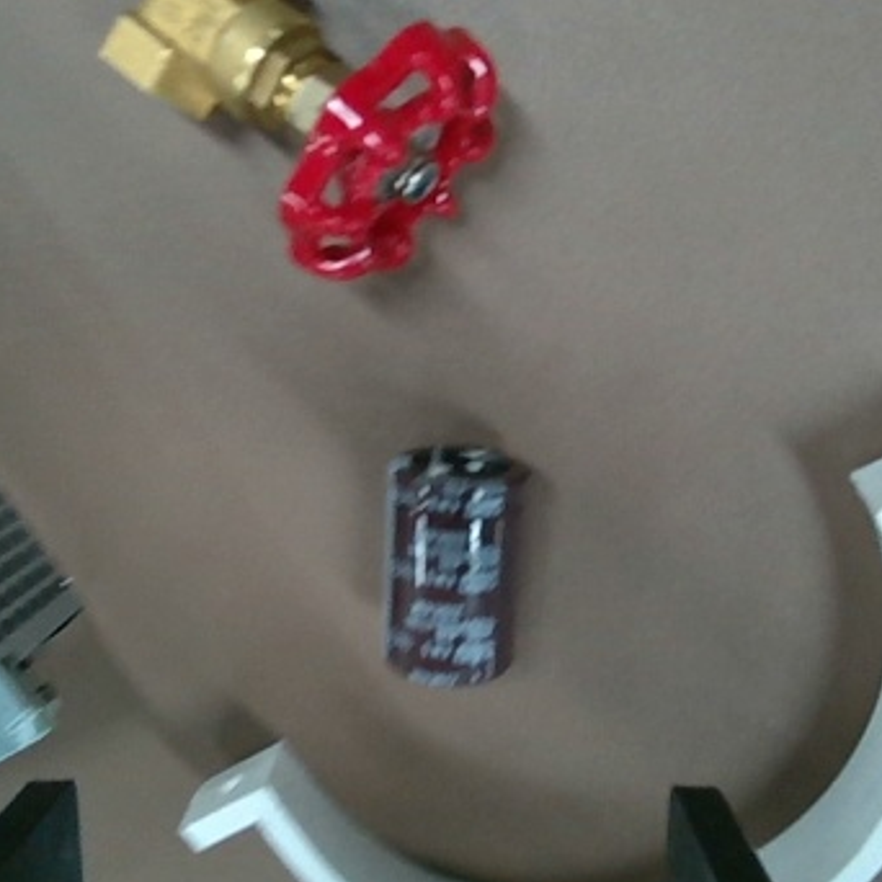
Where should a text box go to avoid covering the red-wheeled brass valve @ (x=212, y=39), left or right? -> right
Someone meant to say 'the right one' of the red-wheeled brass valve and the red handle, as the camera sees them, but said 'the left one' by mistake. Which did they intend, the red-wheeled brass valve or the red handle? -> the red handle
